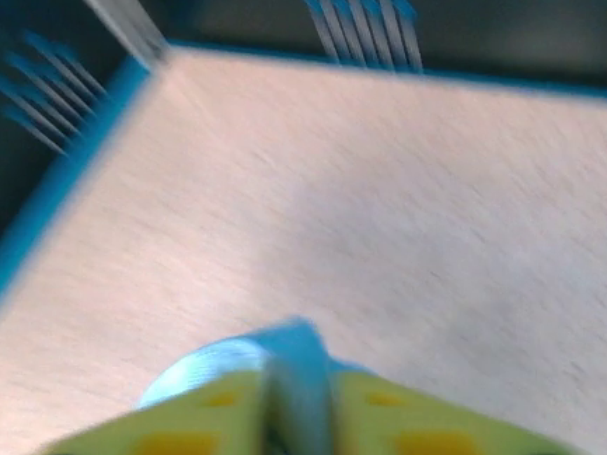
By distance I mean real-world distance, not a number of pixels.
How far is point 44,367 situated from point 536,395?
49.1 cm

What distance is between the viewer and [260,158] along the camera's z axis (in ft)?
2.079

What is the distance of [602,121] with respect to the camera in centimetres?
51.1

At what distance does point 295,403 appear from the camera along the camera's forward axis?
90 mm

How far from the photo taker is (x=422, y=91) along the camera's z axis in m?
0.598

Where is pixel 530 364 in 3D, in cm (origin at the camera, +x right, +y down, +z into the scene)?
(17.7, 10.7, 43.8)

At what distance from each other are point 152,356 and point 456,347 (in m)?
0.297

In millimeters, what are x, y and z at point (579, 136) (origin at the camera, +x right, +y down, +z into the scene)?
(258, -86, 512)

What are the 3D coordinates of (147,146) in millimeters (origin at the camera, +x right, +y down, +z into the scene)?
(-204, -107, 710)

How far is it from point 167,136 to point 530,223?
17.74 inches

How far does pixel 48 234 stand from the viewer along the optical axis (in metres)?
0.698

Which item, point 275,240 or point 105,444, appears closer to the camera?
point 105,444

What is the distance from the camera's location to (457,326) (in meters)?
0.471

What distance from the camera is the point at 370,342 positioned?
490 millimetres

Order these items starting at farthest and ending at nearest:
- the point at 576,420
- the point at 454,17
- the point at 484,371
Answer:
the point at 454,17, the point at 484,371, the point at 576,420

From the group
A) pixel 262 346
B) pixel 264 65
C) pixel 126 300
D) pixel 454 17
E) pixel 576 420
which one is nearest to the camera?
pixel 262 346

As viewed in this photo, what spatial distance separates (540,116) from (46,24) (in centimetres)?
61.5

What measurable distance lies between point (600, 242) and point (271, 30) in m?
0.453

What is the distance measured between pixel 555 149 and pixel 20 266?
63.3cm

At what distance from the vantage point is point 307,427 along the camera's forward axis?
0.292 ft

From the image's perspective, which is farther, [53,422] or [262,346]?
[53,422]

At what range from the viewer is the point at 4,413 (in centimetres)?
58.8

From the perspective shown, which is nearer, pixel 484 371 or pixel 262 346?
pixel 262 346
